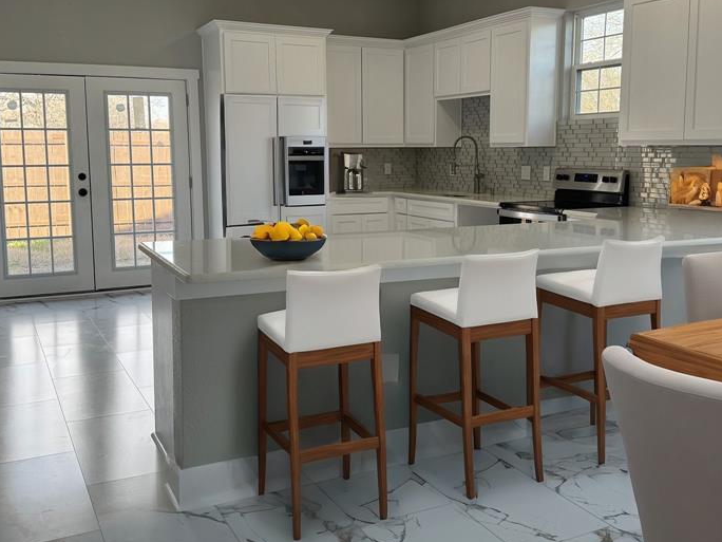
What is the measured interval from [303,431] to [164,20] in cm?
473

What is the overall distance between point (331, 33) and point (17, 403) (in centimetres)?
456

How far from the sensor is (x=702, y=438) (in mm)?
1257

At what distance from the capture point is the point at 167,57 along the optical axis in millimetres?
6593

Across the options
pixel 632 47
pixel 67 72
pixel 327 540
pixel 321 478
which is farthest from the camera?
pixel 67 72

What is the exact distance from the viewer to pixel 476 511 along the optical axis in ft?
9.10

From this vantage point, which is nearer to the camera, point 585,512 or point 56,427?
point 585,512

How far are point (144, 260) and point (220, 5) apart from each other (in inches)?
94.8

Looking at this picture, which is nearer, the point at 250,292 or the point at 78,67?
the point at 250,292

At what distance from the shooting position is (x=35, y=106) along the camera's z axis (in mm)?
6289

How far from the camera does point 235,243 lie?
338 cm

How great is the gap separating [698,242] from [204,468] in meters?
2.37

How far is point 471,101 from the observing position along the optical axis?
6894 millimetres

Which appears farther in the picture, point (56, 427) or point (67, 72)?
point (67, 72)

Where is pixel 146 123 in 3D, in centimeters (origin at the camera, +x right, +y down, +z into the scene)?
(-190, -131, 665)

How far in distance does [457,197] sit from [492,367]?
2980 mm

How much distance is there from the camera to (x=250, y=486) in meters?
2.96

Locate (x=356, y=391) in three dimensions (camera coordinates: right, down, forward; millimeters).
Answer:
(-18, 500, 3155)

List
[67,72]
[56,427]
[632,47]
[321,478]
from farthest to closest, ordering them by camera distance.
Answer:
[67,72] > [632,47] > [56,427] > [321,478]

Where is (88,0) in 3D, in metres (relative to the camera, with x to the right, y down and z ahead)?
(-2.31, -2.29, 6.30)

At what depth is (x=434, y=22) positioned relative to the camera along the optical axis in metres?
7.36

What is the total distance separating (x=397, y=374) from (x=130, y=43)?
4.59 m

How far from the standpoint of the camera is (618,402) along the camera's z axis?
4.67ft
